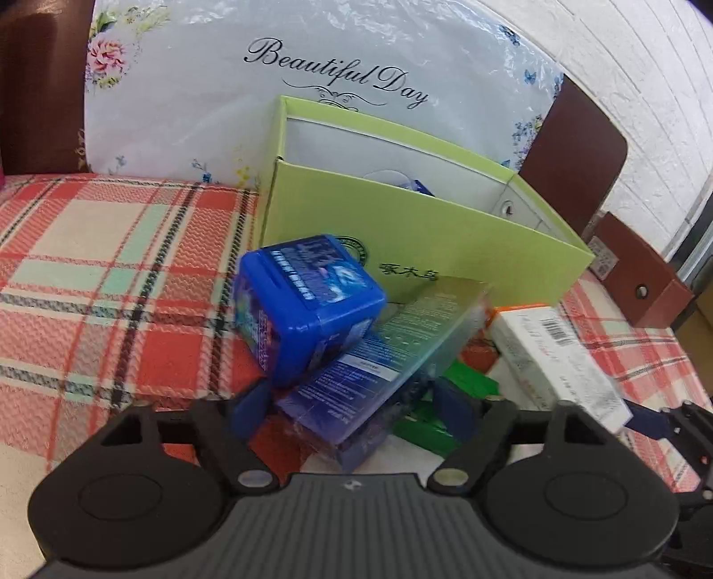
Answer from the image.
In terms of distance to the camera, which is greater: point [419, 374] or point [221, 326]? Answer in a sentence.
Point [221, 326] sits farther back.
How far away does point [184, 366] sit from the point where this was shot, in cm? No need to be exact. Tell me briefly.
Roughly 15 cm.
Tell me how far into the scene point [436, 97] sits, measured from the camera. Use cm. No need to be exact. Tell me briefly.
About 27 cm.
